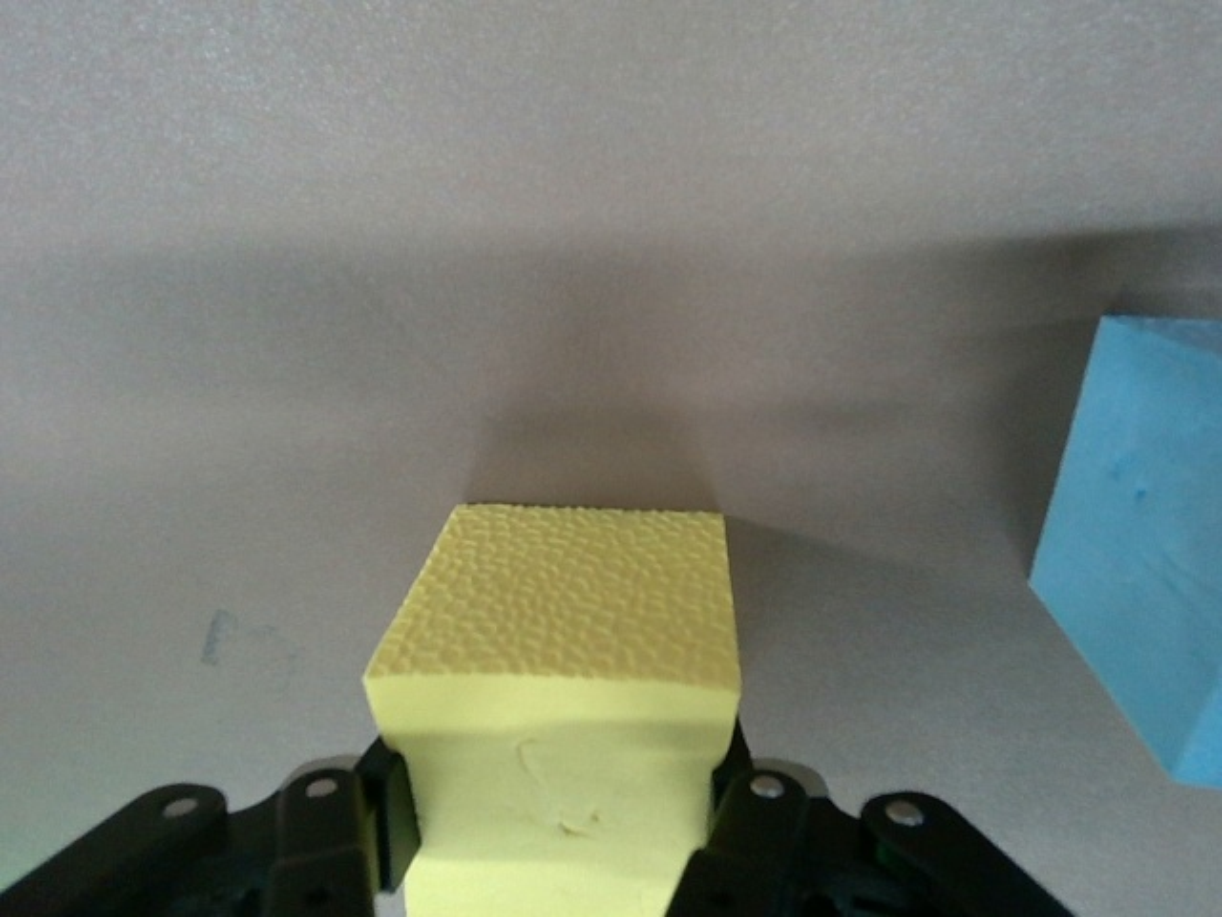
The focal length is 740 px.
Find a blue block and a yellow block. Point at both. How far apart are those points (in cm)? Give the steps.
Blue block: pixel (1127, 574), depth ~ 12.4 cm
Yellow block: pixel (554, 673), depth ~ 11.5 cm
Difference across the image ~ 9.7 cm
Depth difference = 12.4 - 11.5 = 0.9 cm
Straight-line distance = sqrt(difference across the image**2 + depth difference**2) = sqrt(9.7**2 + 0.9**2) = 9.7 cm
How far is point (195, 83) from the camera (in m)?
0.141
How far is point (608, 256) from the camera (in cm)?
14.6
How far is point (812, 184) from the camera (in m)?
0.137
